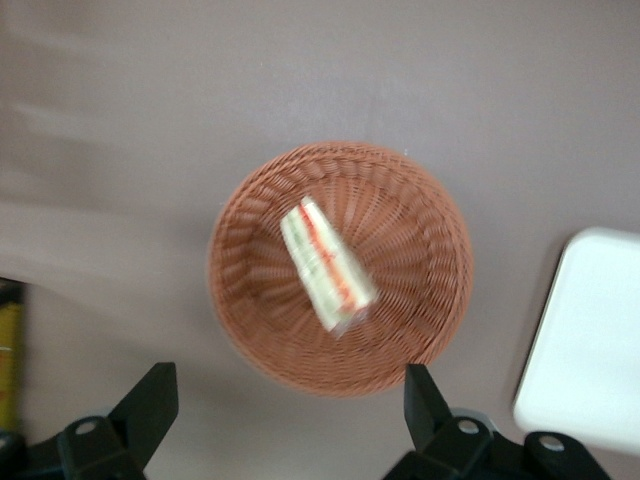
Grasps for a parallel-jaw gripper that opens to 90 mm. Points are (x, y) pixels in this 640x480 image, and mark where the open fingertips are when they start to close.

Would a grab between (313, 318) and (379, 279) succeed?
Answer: Yes

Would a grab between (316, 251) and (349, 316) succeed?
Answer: No

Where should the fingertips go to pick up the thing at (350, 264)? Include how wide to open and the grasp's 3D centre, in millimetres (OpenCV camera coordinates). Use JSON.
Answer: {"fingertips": [[304, 305], [363, 262]], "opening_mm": 74, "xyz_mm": [11, 38, 382]}

